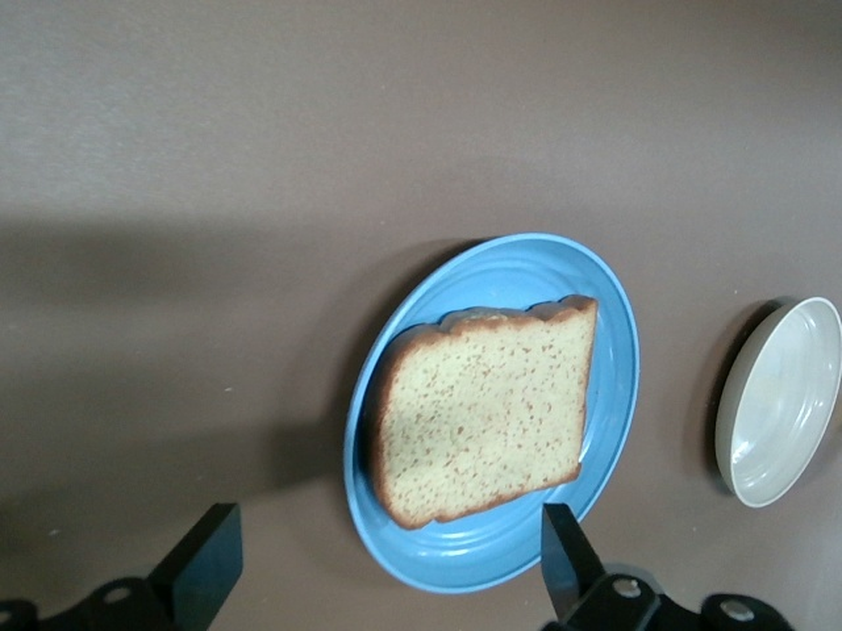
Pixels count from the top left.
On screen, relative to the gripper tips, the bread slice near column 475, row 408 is higher.
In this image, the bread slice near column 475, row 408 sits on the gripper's right.
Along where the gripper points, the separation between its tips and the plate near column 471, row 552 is 0.119 m.
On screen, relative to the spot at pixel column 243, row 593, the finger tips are higher.
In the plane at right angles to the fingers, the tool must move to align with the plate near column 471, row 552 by 0.036 m to the right and 0.081 m down.
